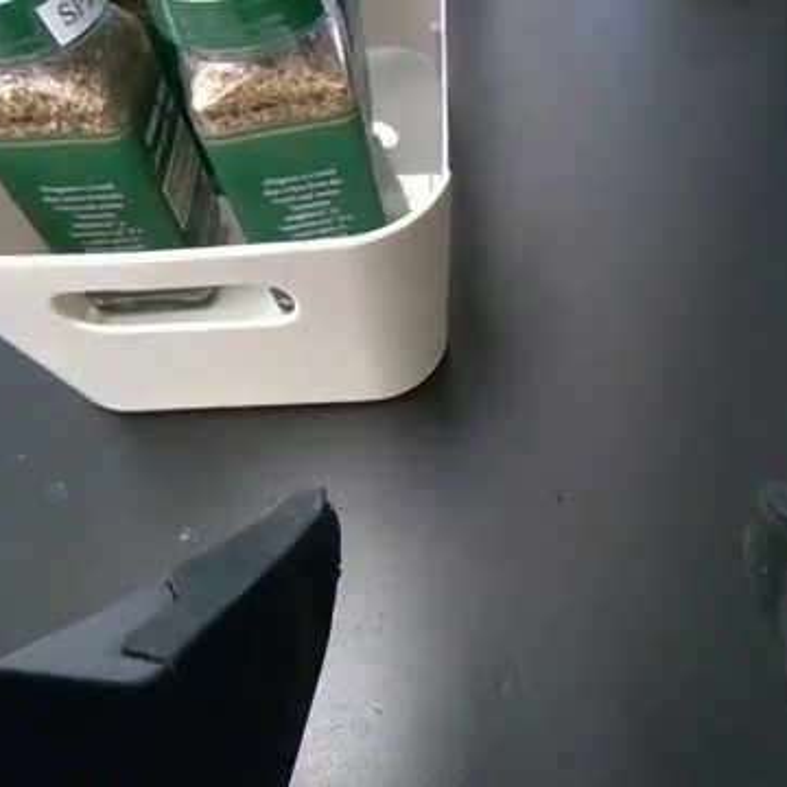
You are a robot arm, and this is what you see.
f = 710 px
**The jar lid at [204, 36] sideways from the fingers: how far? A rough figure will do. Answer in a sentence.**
Laterally, the jar lid at [204, 36] lies away from the gripper tips by 3in to the left.

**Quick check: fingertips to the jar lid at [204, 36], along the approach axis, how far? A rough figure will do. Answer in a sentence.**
For the fingertips to be even with the jar lid at [204, 36], the arm must advance 3in.

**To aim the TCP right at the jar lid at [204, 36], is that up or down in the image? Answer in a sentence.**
For the jaws to point directly at the jar lid at [204, 36], the camera frame direction is up.

